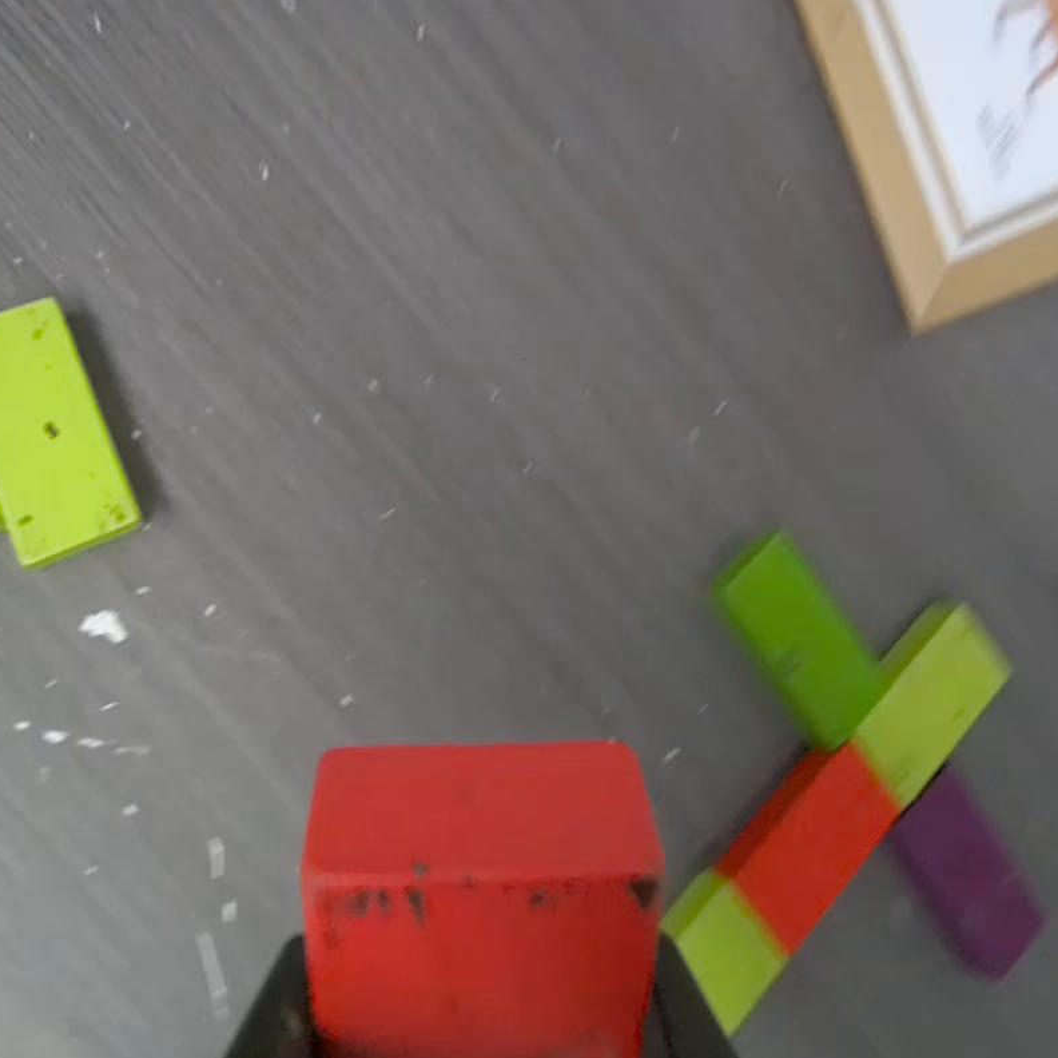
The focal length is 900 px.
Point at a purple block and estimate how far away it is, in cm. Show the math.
Position in the image: (951, 850)
Edges: (918, 798), (1017, 959)
Size in the image = sqrt((1017 - 918)**2 + (959 - 798)**2) = 189 px
Physical size ~ 5.6 cm
Distance = focal length * physical size / size in the image = 900 * 5.6 / 189 = 26.7 cm
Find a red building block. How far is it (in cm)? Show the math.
Position in the image: (808, 839)
Edges: (755, 909), (867, 766)
Size in the image = sqrt((867 - 755)**2 + (909 - 766)**2) = 182 px
Physical size ~ 5.3 cm
Distance = focal length * physical size / size in the image = 900 * 5.3 / 182 = 26.2 cm
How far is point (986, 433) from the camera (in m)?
0.321
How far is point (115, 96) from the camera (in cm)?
25.9
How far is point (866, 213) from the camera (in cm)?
32.3
